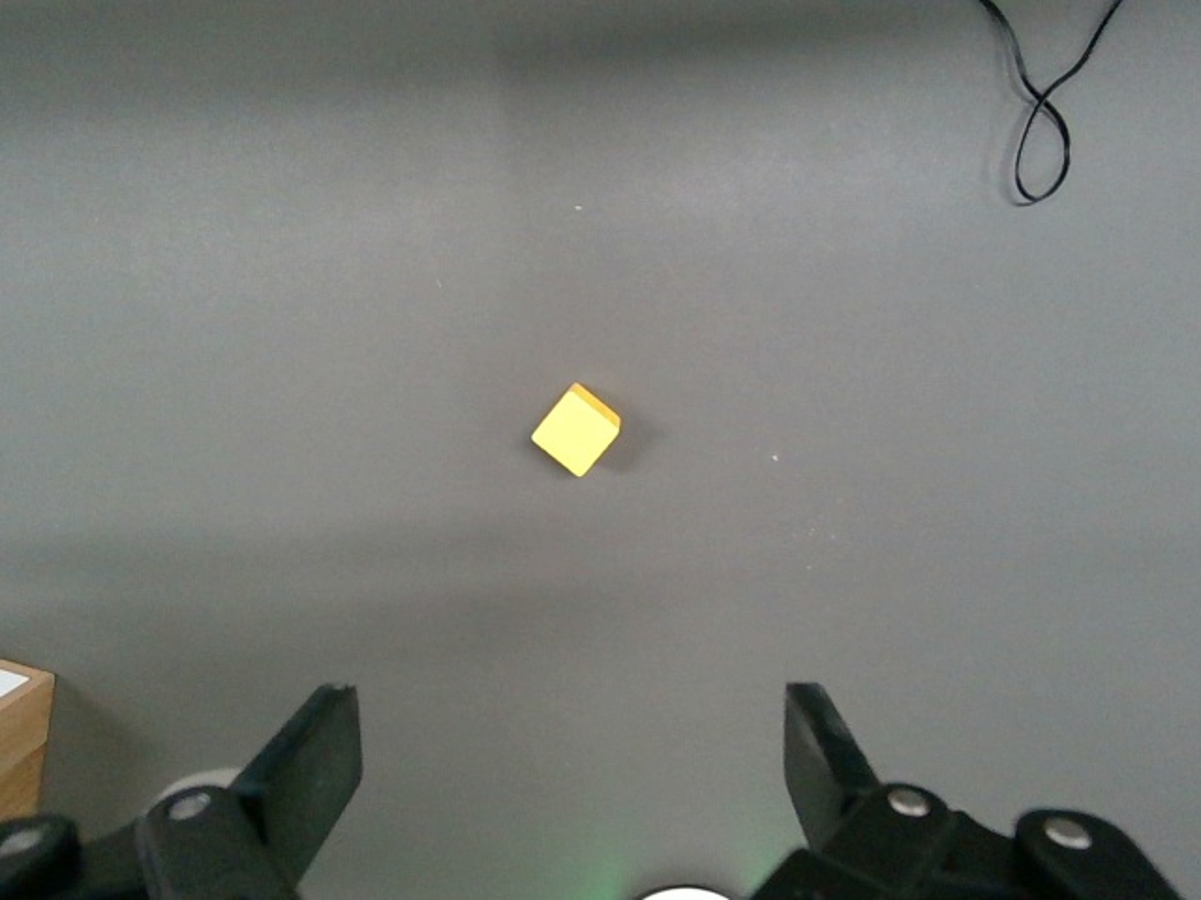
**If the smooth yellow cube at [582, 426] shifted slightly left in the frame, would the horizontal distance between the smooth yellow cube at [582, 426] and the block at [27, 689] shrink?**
yes

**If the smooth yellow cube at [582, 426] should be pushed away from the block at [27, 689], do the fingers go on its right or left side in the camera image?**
left

